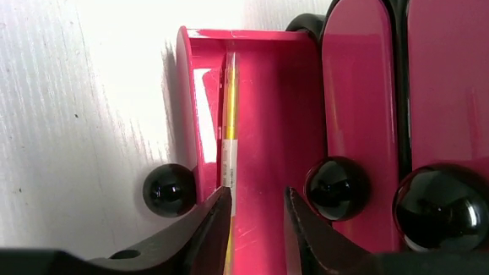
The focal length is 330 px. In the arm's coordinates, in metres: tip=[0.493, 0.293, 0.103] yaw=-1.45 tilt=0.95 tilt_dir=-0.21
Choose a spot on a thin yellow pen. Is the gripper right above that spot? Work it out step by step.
Thin yellow pen: pixel (230, 140)
Where the gripper would land: (217, 183)
Gap right in the picture ~ 0.008 m
Gap up in the picture ~ 0.027 m
Picture right, in the arm's axes = (cos(yaw), sin(yaw)) = (cos(-1.45), sin(-1.45)) = (0.121, -0.993)
Picture up, in the arm's axes = (-sin(yaw), cos(yaw)) = (0.993, 0.121)
Move = gap right * picture right + gap up * picture up = 0.008 * (0.121, -0.993) + 0.027 * (0.993, 0.121) = (0.028, -0.005) m
Target = tip + move = (0.493, 0.293) + (0.028, -0.005) = (0.521, 0.288) m
Distance to move = sqrt(0.028**2 + (-0.005)**2) = 0.028 m
Lined up (within 0.02 m)? 0.028 >= 0.02, so no
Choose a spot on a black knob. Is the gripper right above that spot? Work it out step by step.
Black knob: pixel (170, 184)
Where the gripper would land: (217, 183)
Gap right in the picture ~ -0.032 m
Gap up in the picture ~ 0.002 m
Picture right, in the arm's axes = (cos(yaw), sin(yaw)) = (cos(-1.45), sin(-1.45)) = (0.121, -0.993)
Picture up, in the arm's axes = (-sin(yaw), cos(yaw)) = (0.993, 0.121)
Move = gap right * picture right + gap up * picture up = -0.032 * (0.121, -0.993) + 0.002 * (0.993, 0.121) = (-0.002, 0.032) m
Target = tip + move = (0.493, 0.293) + (-0.002, 0.032) = (0.491, 0.325) m
Distance to move = sqrt((-0.002)**2 + 0.032**2) = 0.032 m
Lined up (within 0.02 m)? 0.032 >= 0.02, so no
